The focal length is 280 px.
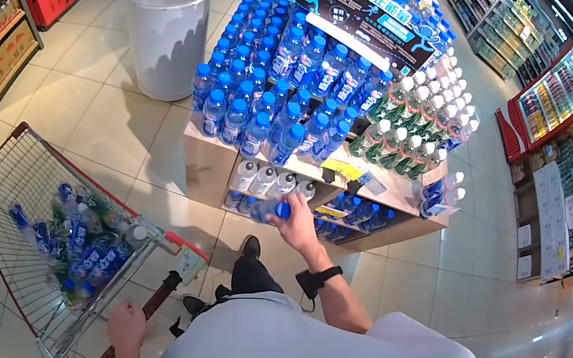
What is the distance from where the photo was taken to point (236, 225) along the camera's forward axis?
1.57 m

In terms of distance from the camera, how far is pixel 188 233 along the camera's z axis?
1.49 m

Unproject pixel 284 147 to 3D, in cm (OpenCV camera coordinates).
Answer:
(-0.4, -9.5, 82.1)

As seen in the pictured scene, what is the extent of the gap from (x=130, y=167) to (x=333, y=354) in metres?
1.53

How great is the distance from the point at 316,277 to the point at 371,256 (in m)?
1.29

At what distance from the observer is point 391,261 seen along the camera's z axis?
5.722 ft

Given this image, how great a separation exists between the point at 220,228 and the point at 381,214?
88.8 centimetres

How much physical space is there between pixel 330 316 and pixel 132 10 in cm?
143.4

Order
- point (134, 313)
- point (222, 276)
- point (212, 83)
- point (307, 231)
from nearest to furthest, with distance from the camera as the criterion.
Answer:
point (134, 313) < point (307, 231) < point (212, 83) < point (222, 276)

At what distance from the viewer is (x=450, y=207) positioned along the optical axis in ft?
3.07

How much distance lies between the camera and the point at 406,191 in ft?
3.48

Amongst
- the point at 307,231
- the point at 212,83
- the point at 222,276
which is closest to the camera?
the point at 307,231

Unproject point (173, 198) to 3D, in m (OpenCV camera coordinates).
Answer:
(-0.635, 0.114, 1.461)

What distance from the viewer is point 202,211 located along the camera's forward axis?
5.104 feet

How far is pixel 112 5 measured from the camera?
5.741 ft

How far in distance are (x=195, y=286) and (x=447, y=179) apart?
4.298 feet

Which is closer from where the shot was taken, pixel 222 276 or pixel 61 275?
pixel 61 275

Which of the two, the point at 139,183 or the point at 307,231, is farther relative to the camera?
the point at 139,183

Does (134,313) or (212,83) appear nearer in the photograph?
(134,313)

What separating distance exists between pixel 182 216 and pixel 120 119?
0.76 m

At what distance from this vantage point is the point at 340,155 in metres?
1.01

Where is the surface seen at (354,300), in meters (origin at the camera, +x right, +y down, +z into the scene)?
(0.146, 0.248, 0.515)

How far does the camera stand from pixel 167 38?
1.15 m
